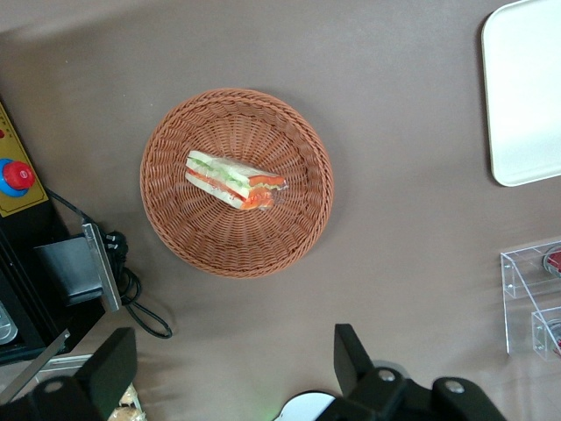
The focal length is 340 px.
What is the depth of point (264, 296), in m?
0.631
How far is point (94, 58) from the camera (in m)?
0.511
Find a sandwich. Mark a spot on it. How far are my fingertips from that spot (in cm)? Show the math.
Where the fingertips would meet: at (257, 323), depth ≈ 16.3 cm
Sandwich: at (246, 188), depth ≈ 43.6 cm
Forward = object depth − fingertip depth = 43.6 − 16.3 = 27.3 cm
Right of the fingertips ≈ -3.4 cm
Down from the fingertips ≈ -8.7 cm
Distance = √(forward² + right² + down²) = √(27.3² + (-3.4)² + (-8.7)²) = 28.9 cm
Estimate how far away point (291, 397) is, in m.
0.704
